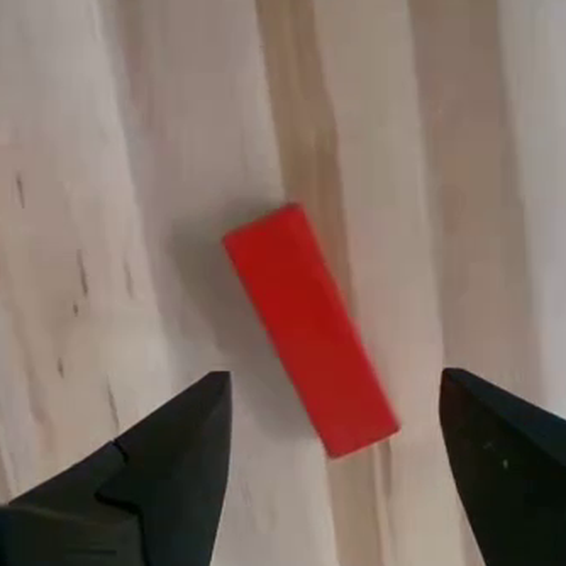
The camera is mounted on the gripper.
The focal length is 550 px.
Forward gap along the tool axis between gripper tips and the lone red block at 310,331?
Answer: 5.5 cm from the fingertips.
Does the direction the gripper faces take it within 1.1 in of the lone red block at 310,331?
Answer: Yes.
